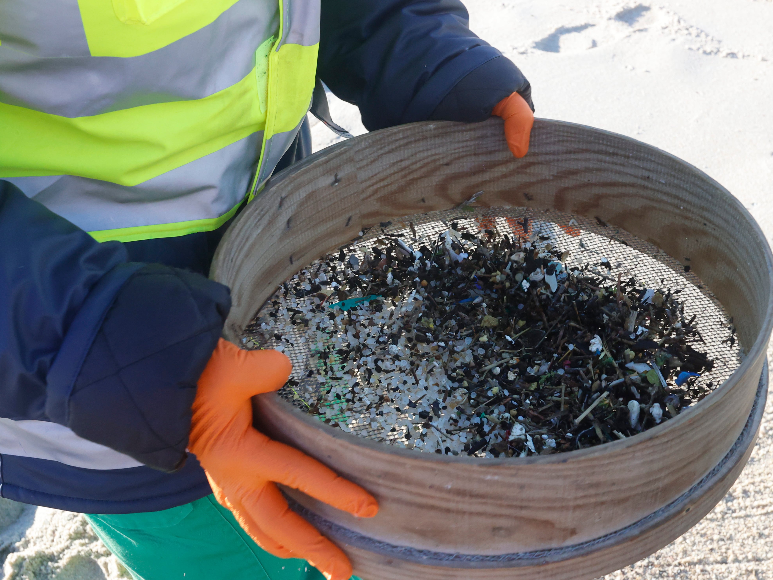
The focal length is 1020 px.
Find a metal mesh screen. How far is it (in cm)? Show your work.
Position in the image: (506, 220)
Edge pixels: (247, 330), (687, 268)
Size in pixels = √((687 − 247)² + (330 − 268)²) = 444 px
Physical size ≈ 38.0 cm
Distance = focal length × physical size ÷ size in pixels = 1020 × 38.0 ÷ 444 = 87.3 cm
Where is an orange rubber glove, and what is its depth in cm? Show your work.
Position in the image: (265, 461)
Edge pixels: (208, 363), (334, 579)
Size in pixels = √((334 − 208)² + (579 − 363)²) = 250 px
Physical size ≈ 15.2 cm
Distance = focal length × physical size ÷ size in pixels = 1020 × 15.2 ÷ 250 = 62.0 cm
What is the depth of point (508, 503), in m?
0.590
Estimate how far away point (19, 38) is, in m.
0.588
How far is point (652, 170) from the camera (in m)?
0.795
